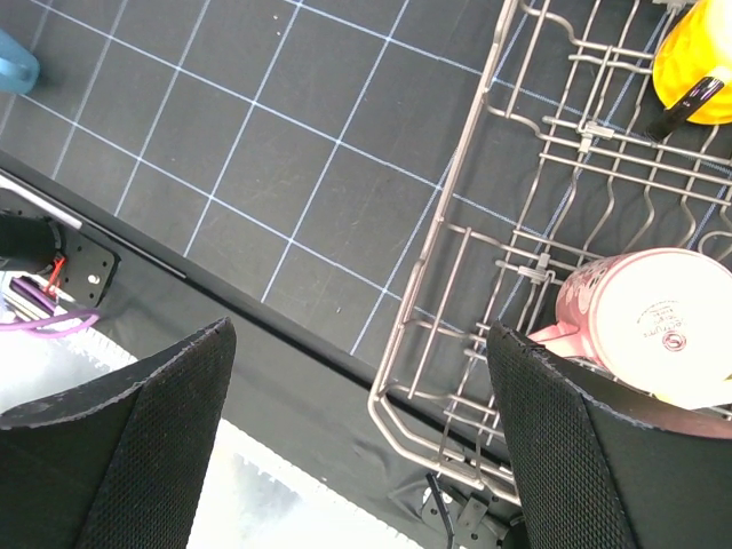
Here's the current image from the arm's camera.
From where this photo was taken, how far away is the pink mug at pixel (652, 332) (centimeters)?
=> Around 25.6 centimetres
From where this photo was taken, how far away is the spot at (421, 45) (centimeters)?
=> Around 41.7 centimetres
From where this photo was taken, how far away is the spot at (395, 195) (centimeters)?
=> Around 42.2 centimetres
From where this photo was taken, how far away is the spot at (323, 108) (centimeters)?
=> Around 44.1 centimetres
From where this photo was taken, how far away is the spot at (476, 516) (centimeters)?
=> Around 39.8 centimetres
